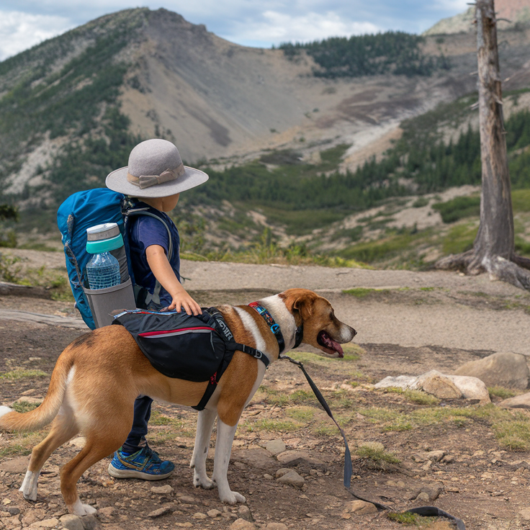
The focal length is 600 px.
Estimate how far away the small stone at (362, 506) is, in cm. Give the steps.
Edge pixels: (345, 506), (377, 509)
Real size ≈ 22.0 cm
Apparent size = √((377 − 345)² + (509 − 506)²) = 32 px
Depth = focal length × real size / apparent size = 600 × 22.0 / 32 = 412.5 cm
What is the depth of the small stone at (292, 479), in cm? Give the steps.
Edge pixels: (275, 474), (304, 481)
Real size ≈ 22.2 cm
Apparent size = √((304 − 275)² + (481 − 474)²) = 30 px
Depth = focal length × real size / apparent size = 600 × 22.2 / 30 = 444.0 cm
